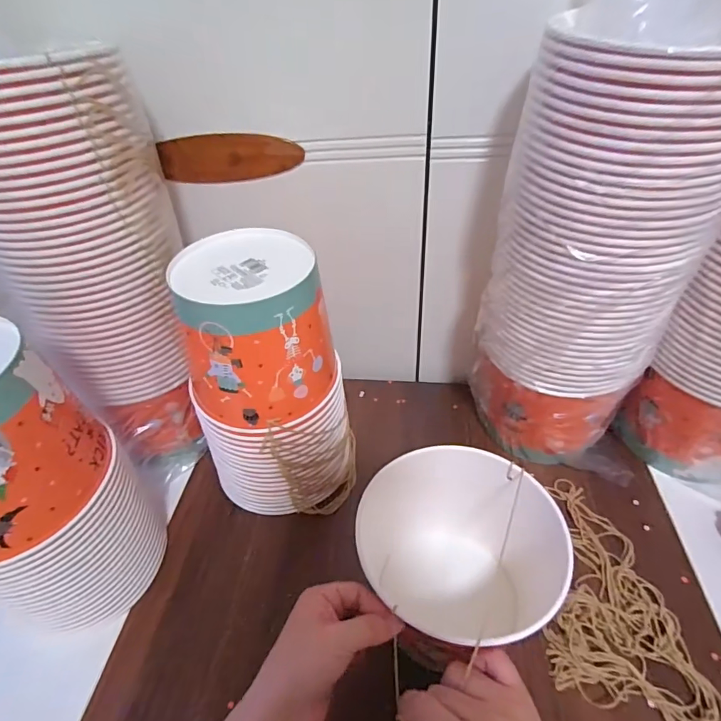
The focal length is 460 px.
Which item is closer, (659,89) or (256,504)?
(659,89)

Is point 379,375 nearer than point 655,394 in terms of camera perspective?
No

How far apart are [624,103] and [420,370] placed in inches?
17.41

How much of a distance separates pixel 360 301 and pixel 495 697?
0.480 meters

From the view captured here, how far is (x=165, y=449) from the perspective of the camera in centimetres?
55.5

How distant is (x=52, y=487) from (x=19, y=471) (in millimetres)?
30

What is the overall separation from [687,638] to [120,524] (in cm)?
56.2

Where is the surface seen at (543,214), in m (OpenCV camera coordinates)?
(0.148, -0.118, 0.382)

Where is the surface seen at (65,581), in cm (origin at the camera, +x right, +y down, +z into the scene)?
(-28.8, 21.6, 43.2)

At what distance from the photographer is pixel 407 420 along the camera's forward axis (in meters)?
0.635

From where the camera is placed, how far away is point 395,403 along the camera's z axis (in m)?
0.668

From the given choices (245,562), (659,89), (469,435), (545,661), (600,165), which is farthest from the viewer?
(469,435)

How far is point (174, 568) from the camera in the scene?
48.6 centimetres

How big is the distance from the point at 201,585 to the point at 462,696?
0.298 m

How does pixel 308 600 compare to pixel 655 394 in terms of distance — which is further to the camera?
pixel 655 394

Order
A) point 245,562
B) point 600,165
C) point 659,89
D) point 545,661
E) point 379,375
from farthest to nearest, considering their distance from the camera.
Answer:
1. point 379,375
2. point 245,562
3. point 545,661
4. point 600,165
5. point 659,89

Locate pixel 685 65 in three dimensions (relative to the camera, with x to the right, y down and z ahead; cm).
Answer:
(19.3, -17.6, 28.8)

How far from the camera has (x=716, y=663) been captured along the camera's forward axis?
41.4 cm

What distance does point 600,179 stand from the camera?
1.109 ft

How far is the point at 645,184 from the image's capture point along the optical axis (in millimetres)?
333

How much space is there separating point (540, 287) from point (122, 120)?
1.280 feet

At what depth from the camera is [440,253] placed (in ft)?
1.880

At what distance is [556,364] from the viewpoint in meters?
0.454
